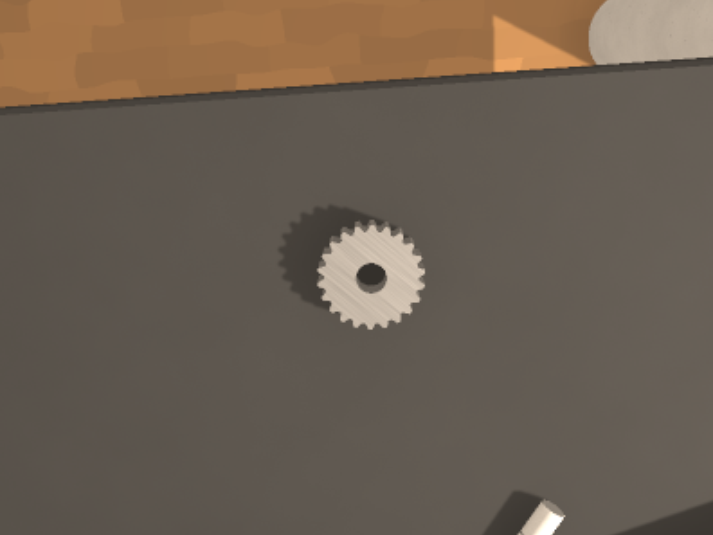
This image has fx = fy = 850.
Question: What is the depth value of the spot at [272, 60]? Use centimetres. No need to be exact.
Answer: 93 cm

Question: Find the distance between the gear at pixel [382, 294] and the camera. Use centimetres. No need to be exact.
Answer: 31 cm

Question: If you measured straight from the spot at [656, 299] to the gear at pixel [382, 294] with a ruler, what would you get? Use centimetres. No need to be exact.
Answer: 10 cm

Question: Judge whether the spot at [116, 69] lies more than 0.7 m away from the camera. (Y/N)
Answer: Y

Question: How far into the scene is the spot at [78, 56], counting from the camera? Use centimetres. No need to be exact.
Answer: 93 cm

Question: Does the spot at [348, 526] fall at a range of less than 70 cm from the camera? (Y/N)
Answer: Y

